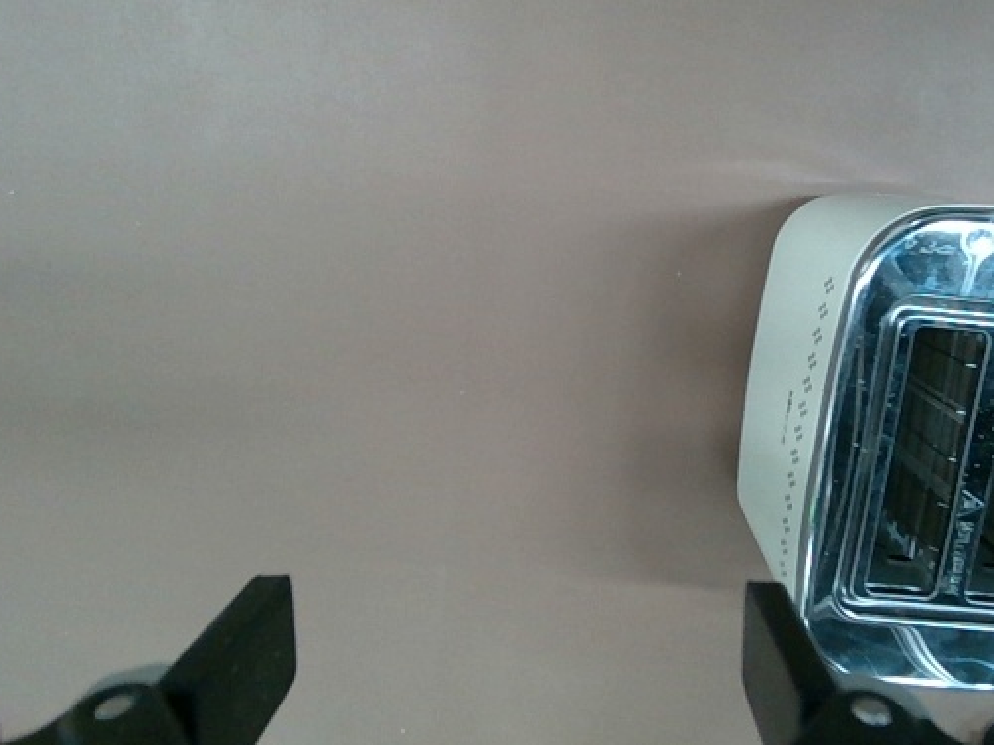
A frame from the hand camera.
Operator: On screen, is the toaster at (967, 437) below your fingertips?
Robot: No.
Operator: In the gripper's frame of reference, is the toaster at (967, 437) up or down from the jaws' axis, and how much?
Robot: 0.02 m down.
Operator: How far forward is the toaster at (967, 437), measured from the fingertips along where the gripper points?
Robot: 0.20 m.
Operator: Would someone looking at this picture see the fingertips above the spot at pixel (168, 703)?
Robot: Yes.
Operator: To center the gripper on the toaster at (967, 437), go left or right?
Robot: Right.
